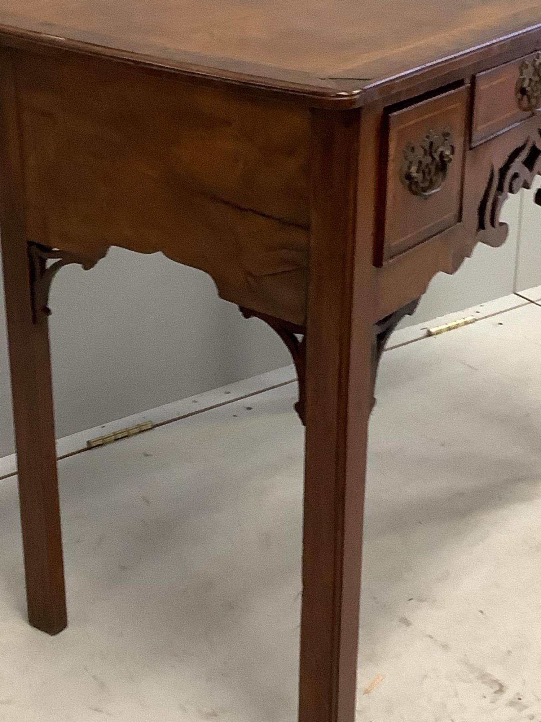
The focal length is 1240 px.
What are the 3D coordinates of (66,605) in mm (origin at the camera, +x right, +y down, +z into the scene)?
(-265, 314, 1678)

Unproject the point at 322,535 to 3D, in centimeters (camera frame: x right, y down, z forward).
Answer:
(5, 18, 132)

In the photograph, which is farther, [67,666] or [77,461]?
[77,461]

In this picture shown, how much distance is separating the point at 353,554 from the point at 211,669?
1.14 feet

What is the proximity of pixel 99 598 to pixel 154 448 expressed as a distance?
0.37 m

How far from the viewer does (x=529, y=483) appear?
1.97 metres

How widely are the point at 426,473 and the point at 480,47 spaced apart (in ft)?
3.03

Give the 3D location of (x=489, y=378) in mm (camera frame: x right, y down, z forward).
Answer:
(397, 32, 2258)

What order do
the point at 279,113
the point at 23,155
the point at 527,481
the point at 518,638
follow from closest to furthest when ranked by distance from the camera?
1. the point at 279,113
2. the point at 23,155
3. the point at 518,638
4. the point at 527,481

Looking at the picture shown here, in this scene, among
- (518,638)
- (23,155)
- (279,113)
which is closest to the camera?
(279,113)

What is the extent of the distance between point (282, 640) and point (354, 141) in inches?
30.4

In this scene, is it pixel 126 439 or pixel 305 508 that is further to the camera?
pixel 126 439

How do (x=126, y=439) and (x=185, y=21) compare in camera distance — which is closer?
(x=185, y=21)

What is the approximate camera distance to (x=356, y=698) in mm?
1494

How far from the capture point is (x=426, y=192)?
123 cm

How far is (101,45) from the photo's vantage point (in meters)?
1.20

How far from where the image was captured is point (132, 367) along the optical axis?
208 centimetres

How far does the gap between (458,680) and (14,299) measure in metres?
0.71

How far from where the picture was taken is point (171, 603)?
1.71 metres

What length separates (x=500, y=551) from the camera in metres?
1.81

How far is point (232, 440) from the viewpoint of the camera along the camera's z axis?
6.76 feet

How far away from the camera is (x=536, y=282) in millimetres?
2639

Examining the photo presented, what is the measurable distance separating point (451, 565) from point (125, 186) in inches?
30.7
